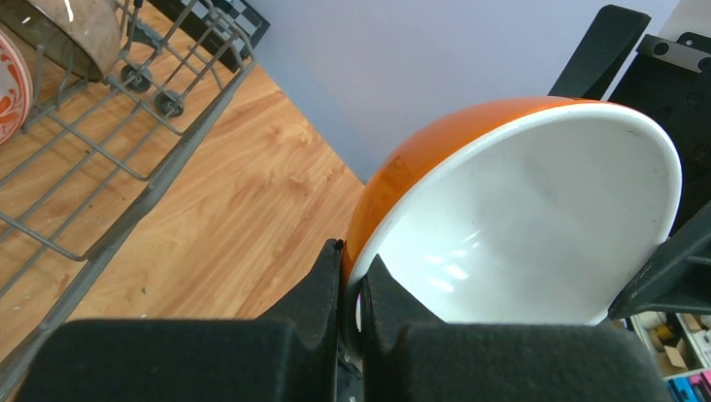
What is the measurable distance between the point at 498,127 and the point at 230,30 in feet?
2.224

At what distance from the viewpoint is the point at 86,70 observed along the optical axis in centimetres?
40.3

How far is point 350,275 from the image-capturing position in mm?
110

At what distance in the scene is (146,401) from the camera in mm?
31

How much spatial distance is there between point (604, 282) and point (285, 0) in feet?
2.459

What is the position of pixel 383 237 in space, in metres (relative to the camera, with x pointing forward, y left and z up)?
(0.106, -0.007, -0.009)

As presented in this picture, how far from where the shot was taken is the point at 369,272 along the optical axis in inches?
4.35

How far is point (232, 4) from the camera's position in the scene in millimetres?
684

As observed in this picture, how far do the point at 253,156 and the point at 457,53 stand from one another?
38.7 cm

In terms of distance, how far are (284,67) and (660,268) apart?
30.10 inches

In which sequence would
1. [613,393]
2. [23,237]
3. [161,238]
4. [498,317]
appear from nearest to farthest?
[613,393]
[498,317]
[23,237]
[161,238]

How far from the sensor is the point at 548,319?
16.2 centimetres

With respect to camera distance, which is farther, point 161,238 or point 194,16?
point 194,16

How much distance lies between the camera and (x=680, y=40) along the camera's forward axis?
0.199 meters

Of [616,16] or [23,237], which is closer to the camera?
[616,16]

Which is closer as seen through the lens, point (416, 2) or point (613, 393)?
point (613, 393)

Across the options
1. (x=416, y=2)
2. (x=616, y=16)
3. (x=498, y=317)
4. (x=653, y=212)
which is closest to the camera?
(x=653, y=212)

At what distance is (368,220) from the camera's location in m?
0.110

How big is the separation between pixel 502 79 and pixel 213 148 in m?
0.488

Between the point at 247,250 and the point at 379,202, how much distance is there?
17.24 inches

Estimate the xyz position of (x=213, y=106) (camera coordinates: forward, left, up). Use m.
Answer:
(0.384, 0.131, 0.087)

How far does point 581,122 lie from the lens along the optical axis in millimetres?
123

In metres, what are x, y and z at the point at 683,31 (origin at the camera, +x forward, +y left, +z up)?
(0.203, -0.161, 0.083)
